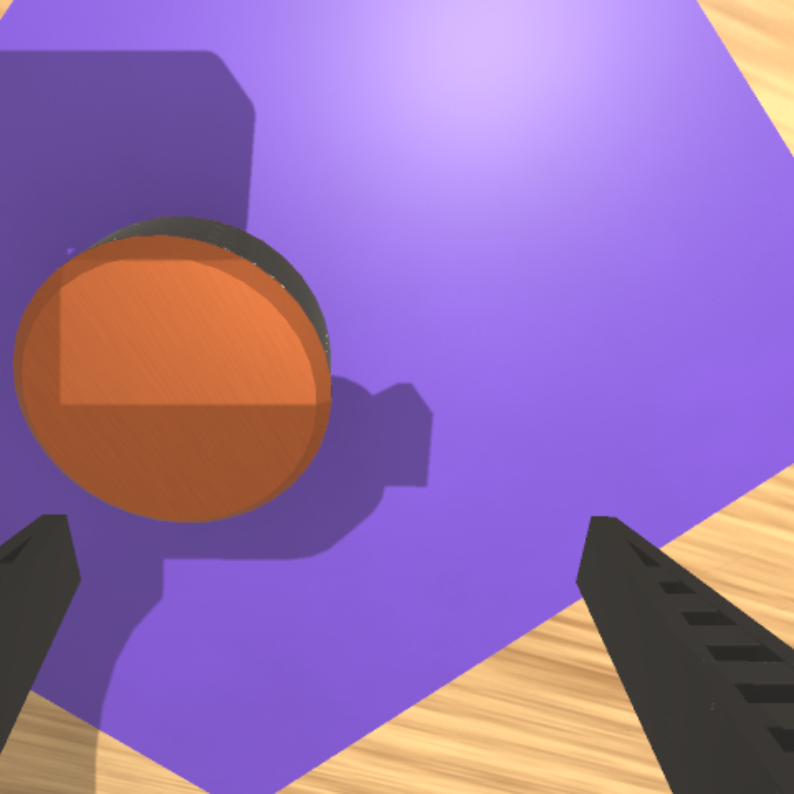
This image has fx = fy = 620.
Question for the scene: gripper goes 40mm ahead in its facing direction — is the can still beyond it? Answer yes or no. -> yes
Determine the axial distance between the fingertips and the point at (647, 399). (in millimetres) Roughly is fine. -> 95mm
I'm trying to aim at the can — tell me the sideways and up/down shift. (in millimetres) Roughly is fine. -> 39mm to the left, 8mm up
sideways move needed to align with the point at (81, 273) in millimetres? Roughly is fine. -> 59mm to the left
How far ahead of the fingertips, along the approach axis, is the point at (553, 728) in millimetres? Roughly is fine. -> 96mm
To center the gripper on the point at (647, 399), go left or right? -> right
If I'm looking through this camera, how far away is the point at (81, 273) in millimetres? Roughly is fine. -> 148mm
